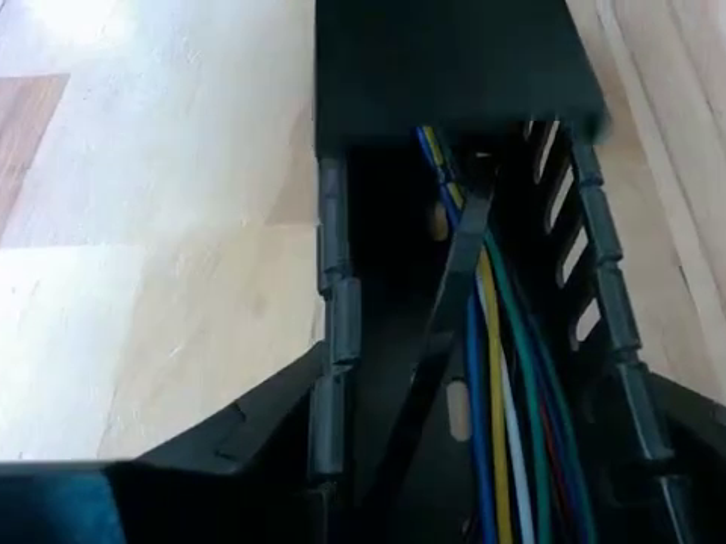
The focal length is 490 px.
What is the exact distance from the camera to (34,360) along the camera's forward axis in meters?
0.136

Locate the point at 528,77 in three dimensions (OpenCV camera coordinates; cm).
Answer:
(3.3, -3.8, 9.4)

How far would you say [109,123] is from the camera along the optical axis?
6.80 inches

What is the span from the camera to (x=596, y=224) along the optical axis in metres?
0.084

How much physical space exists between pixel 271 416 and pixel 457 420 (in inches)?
1.99

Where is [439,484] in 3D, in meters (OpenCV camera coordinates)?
(0.016, 0.045, 0.102)

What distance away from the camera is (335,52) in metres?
0.101

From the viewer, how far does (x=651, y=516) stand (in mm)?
69

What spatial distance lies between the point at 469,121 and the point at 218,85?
11.3cm

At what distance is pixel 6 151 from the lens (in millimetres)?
173

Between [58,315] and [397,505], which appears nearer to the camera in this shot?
[397,505]

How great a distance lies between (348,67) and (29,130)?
133mm

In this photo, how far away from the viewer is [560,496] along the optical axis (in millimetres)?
90

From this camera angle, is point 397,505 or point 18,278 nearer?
point 397,505

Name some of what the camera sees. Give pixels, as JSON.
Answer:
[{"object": "cables", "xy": [498, 377]}]

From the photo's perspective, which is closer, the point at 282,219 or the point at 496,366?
the point at 496,366

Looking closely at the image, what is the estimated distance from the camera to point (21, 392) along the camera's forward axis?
133 millimetres

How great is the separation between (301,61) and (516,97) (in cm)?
10.4
